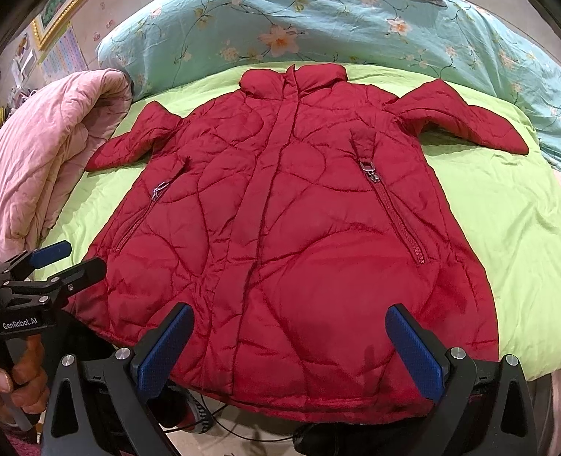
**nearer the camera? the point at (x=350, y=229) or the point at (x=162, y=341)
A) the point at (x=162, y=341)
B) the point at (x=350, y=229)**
A

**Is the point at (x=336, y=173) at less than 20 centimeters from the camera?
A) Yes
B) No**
B

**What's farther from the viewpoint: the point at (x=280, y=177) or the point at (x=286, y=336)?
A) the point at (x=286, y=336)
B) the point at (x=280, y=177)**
B

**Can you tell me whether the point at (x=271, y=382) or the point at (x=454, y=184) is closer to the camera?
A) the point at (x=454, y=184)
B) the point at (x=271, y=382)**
B

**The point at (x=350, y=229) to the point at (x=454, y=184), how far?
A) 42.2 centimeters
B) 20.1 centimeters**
B

